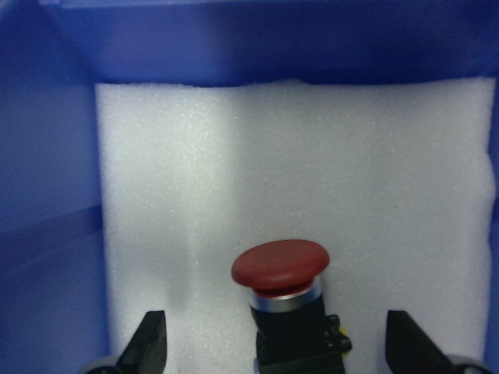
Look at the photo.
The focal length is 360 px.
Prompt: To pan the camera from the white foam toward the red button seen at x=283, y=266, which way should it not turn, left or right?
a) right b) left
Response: a)

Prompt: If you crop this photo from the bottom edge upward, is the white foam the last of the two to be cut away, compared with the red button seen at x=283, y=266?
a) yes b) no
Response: a)

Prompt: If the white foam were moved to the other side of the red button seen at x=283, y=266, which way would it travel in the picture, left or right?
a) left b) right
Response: a)

